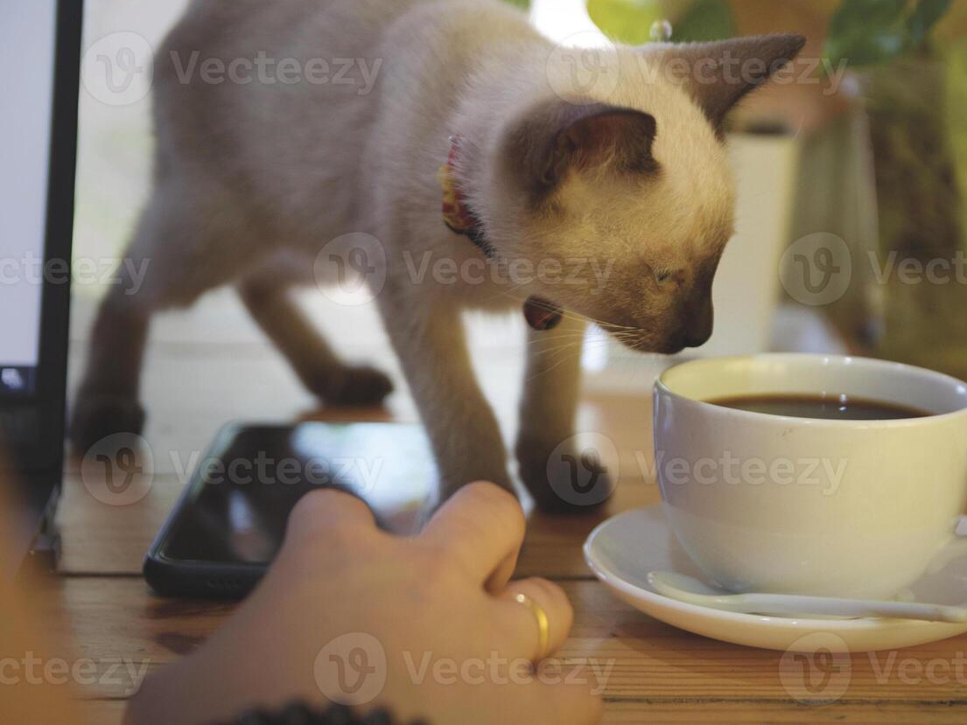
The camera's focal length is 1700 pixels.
1. Estimate how far from the lens the white saucer is. I need it in cm. Tell me briefly.
Approximately 51 cm.
2. How far would I have to move to get from the white coffee cup at (830, 473) to the black smartphone at (269, 491) in a straight line? I need it in cm. Answer in a sentence.
My estimate is 20 cm.
3. Give me the difference in range between the white kitten at (375, 160) and the white coffee cup at (830, 473), the first being farther. I need it in cm. Answer in a sentence.
The gap is 13 cm.
4. How much greater is the camera distance to the spot at pixel (321, 207) than to the white spoon at (796, 602)? I need it in cm. Tell me briefly.
16 cm.
5. Estimate the camera's range to the black smartphone. I need it in cm. Tell me briefly.
57 cm.
6. Measure the white saucer at (947, 585) to the white spoon at (796, 602), straight line. I need it in cm. Tell me briefly.
Just about 6 cm.
7. Distance of the spot at pixel (178, 285) from the lens? I need it in cm. Answer in a sentence.
It's 68 cm away.
